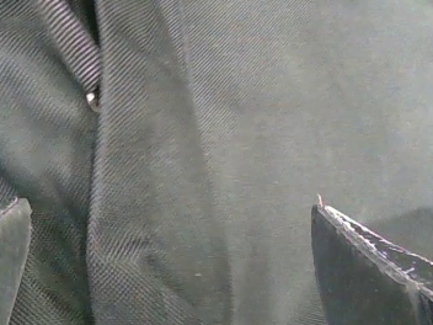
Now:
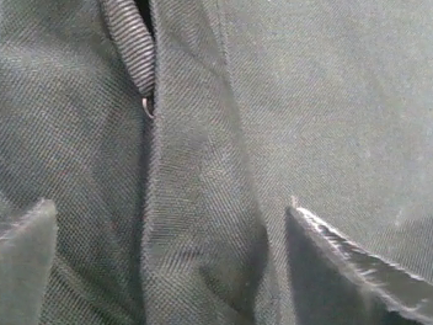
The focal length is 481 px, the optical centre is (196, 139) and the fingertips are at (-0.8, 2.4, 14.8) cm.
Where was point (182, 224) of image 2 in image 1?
[131, 213]
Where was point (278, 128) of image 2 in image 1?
[238, 127]
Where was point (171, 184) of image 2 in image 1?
[119, 172]
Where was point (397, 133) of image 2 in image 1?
[359, 134]
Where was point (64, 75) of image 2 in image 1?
[5, 65]
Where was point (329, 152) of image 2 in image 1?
[289, 151]
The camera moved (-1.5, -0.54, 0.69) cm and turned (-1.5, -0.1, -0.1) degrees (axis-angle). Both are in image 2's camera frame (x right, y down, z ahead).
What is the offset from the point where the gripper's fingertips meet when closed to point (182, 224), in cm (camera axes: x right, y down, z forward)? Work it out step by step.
In image 1: (131, 213)
Lens distortion: small
Without the rotation = (131, 213) rotated by (1.5, 0.1, 0.1) degrees = (132, 200)
Parallax in x = 132 - 182 = -50 px
Pixels from centre = 132 - 196 = -64 px
Depth = (focal length * move right - pixels from centre * move ahead) / parallax = (481 * (-1.5) - (-64) * 0.69) / (-50) = (-721.5 - (-44.16)) / (-50) = -677.34 / (-50) = 13.5 cm
Right of the camera = (x - centre x) * depth / focal length = (182 - 196) * 13.5 / 481 = -0.4 cm
Down from the camera = (y - centre y) * depth / focal length = (224 - 139) * 13.5 / 481 = 2.4 cm
From the fingertips = (right, down, depth) - fingertips = (-0.4, 2.4, 13.5) - (-0.8, 2.4, 14.8) = (0.4, 0.0, -1.3) cm
Between the fingers? yes
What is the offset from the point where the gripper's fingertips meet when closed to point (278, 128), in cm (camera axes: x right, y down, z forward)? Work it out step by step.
In image 1: (238, 127)
Lens distortion: small
Without the rotation = (238, 127) rotated by (1.5, 0.1, 0.1) degrees = (239, 114)
Parallax in x = 239 - 278 = -39 px
Pixels from centre = 239 - 196 = 43 px
Depth = (focal length * move right - pixels from centre * move ahead) / parallax = (481 * (-1.5) - 43 * 0.69) / (-39) = (-721.5 - 29.67) / (-39) = -751.17 / (-39) = 19.3 cm
Right of the camera = (x - centre x) * depth / focal length = (278 - 196) * 19.3 / 481 = 3.3 cm
Down from the camera = (y - centre y) * depth / focal length = (128 - 139) * 19.3 / 481 = -0.4 cm
From the fingertips = (right, down, depth) - fingertips = (3.3, -0.4, 19.3) - (-0.8, 2.4, 14.8) = (4.1, -2.8, 4.5) cm
Between the fingers? no
